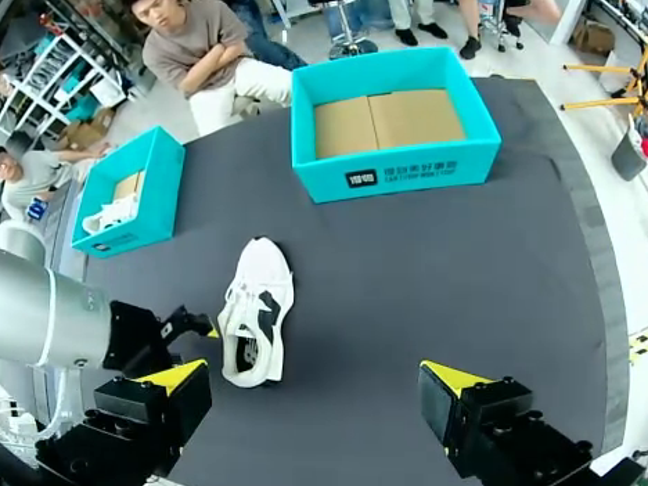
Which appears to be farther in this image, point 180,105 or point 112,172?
point 180,105

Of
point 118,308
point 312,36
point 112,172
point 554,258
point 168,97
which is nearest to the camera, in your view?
point 118,308

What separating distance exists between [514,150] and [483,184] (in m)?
0.138

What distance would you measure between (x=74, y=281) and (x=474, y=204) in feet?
2.134

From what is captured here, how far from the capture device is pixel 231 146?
746 millimetres

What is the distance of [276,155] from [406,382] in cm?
58.1

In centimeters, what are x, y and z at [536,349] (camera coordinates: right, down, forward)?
(39.9, 19.0, 40.9)

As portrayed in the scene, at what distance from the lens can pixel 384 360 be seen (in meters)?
0.481

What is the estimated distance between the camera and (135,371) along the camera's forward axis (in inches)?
10.49

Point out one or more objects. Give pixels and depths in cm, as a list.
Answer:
- shoe [255, 309]: 48.8 cm

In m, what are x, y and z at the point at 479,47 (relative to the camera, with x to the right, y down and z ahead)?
(1.159, -1.469, 1.571)

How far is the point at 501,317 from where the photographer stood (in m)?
0.448

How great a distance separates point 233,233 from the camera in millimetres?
648

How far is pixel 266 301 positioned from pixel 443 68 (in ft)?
2.187

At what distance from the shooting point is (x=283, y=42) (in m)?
2.198

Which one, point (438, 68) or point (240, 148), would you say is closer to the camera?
point (438, 68)

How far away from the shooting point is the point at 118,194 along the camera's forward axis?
2.742ft

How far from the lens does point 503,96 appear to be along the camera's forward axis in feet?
1.937
